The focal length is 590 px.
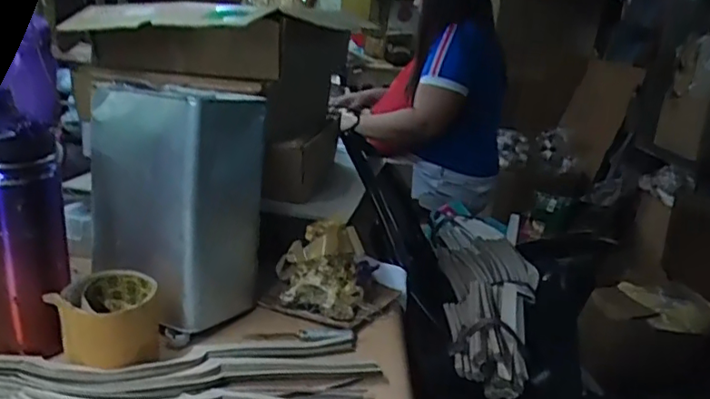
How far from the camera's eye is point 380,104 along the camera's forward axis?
1.889m

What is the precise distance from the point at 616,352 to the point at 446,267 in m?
1.196

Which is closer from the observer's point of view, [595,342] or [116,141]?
[116,141]

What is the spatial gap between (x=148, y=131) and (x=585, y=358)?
1.535 m

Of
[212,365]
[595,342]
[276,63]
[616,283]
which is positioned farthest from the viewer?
[616,283]

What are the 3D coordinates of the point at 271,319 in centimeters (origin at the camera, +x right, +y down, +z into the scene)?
(-8.8, 12.5, 61.3)

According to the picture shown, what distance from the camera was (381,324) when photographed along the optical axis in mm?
625

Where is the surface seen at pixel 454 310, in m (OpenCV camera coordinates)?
(0.121, 0.135, 0.714)

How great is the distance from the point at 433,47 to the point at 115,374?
1285mm

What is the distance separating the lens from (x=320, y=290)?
24.53 inches

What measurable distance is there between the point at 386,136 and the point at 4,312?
131.7 centimetres

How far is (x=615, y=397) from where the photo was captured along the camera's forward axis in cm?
170.4

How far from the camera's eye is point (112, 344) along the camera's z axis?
0.491 meters

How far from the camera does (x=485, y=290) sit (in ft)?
2.197

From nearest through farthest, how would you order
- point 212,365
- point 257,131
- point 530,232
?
1. point 212,365
2. point 257,131
3. point 530,232

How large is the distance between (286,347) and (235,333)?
0.194ft

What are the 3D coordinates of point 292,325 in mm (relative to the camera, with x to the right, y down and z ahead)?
(-64, 129, 604)

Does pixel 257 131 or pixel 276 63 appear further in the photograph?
pixel 276 63

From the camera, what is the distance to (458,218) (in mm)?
930

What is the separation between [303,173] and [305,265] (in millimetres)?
123

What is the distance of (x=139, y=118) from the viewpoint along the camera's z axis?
1.793 feet

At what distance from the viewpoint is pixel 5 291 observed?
1.675 feet

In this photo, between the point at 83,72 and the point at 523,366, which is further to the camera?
the point at 83,72
